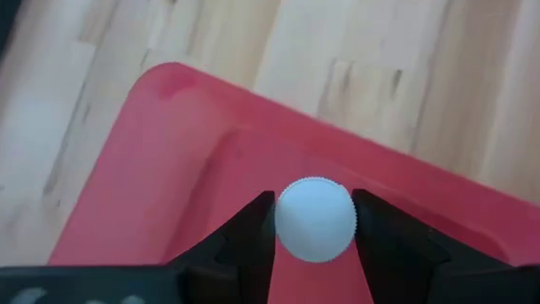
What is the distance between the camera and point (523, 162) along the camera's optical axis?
5.50 inches

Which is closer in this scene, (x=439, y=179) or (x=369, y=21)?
(x=439, y=179)

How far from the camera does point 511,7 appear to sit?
153mm

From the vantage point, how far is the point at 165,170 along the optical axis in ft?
0.636

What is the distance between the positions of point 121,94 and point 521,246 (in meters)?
0.244

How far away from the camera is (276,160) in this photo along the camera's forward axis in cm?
17.7

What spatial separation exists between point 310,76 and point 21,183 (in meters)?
0.214

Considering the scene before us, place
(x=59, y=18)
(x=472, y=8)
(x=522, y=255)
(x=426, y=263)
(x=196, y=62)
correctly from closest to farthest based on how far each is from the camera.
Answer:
(x=426, y=263) < (x=522, y=255) < (x=472, y=8) < (x=196, y=62) < (x=59, y=18)

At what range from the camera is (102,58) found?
8.88 inches

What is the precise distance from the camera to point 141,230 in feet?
0.624

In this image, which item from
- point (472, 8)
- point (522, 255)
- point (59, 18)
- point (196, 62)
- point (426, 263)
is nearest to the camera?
point (426, 263)

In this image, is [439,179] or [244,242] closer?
[244,242]

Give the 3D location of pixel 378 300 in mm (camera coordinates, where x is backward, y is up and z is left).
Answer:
(-83, -40, -29)

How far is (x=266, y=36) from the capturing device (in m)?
0.192

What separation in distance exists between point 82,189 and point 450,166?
222mm

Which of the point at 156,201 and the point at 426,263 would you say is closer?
the point at 426,263

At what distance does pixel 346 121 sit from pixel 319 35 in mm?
56

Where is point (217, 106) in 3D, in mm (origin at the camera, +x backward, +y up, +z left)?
(-192, 28, 32)

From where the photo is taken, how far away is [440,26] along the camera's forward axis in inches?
6.38

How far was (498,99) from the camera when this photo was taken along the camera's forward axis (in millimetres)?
148

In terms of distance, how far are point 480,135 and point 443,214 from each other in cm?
4.3

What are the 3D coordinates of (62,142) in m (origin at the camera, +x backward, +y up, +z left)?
(-0.222, 0.007, 0.145)

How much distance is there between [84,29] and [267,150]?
0.174 m
